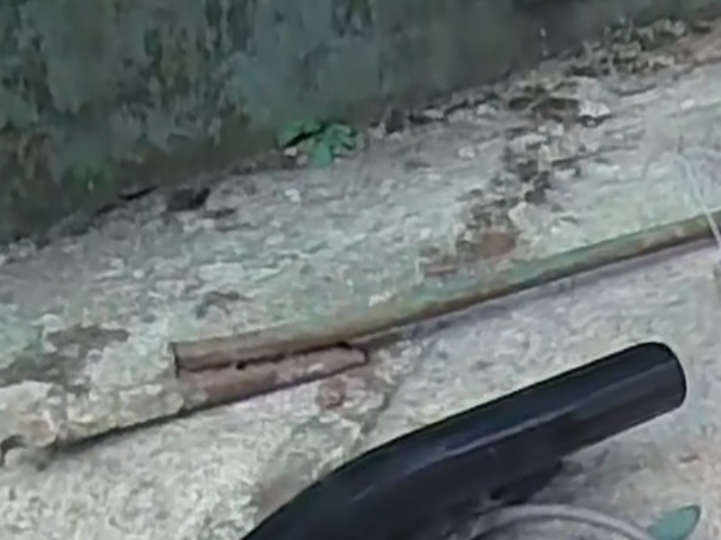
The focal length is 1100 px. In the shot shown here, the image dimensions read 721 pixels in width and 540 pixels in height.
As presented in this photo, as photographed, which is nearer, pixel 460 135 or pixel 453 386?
pixel 453 386

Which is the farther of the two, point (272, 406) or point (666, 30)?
point (666, 30)

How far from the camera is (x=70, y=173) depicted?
999 mm

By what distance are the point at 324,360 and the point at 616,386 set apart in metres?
0.232

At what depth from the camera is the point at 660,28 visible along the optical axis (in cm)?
145.3

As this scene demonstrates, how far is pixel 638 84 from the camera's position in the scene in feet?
4.337

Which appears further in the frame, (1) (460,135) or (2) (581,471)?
(1) (460,135)

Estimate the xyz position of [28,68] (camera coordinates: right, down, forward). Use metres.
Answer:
(-0.274, -0.167, 0.940)

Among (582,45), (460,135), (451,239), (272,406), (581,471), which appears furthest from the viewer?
(582,45)

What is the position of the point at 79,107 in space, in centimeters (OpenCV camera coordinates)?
(-24.4, -14.2, 98.4)

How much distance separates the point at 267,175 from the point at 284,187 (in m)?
0.028

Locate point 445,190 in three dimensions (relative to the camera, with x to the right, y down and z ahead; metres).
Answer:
(0.082, -0.077, 1.062)

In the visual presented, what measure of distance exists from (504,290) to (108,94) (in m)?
0.407

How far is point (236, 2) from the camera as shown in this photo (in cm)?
102.5

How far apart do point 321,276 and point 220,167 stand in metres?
0.221

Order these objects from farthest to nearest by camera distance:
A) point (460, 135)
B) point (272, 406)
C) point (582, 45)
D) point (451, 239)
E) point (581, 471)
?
point (582, 45)
point (460, 135)
point (451, 239)
point (272, 406)
point (581, 471)

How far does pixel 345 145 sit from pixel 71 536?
585 mm

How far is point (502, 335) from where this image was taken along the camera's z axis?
32.65 inches

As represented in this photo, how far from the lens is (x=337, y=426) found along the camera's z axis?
2.411ft

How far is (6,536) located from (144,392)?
0.124m

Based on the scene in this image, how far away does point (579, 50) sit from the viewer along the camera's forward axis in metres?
1.384

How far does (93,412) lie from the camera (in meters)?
0.724

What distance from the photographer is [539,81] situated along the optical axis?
4.321 feet
